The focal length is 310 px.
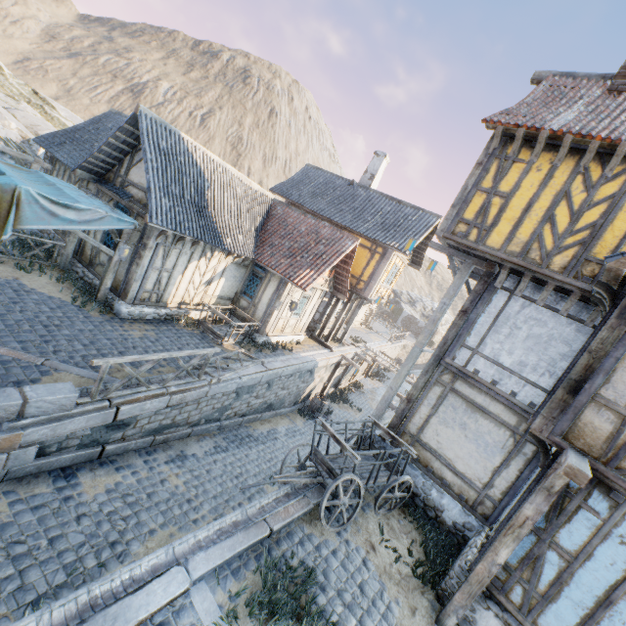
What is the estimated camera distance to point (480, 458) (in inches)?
317

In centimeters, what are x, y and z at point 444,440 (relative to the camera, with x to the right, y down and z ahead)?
(361, 350, 859)

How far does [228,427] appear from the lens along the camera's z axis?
1170 centimetres

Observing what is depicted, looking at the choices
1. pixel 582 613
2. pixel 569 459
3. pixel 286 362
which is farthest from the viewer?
pixel 286 362

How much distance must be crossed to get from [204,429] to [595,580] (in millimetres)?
9721

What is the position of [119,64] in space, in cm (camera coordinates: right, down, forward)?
(-4181, -5388, 6775)

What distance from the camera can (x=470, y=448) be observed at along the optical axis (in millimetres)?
8211

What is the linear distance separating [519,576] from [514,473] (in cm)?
250

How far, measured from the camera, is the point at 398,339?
35.9 meters

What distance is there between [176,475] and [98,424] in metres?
2.51

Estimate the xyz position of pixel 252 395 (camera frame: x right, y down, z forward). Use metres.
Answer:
(-2.35, 3.23, 12.23)

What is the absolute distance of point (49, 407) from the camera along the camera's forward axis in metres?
5.67

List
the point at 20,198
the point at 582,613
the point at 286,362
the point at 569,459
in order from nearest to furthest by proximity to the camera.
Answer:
the point at 569,459
the point at 582,613
the point at 20,198
the point at 286,362

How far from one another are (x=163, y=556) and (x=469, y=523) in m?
7.13

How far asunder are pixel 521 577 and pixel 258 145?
277 feet

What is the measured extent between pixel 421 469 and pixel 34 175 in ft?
47.0

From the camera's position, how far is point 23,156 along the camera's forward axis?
1227 centimetres

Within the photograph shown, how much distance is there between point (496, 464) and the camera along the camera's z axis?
7.86 metres

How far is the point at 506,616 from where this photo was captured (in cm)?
560

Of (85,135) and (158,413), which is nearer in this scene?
(158,413)

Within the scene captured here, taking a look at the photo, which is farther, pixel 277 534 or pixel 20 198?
pixel 20 198

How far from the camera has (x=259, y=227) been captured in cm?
1535
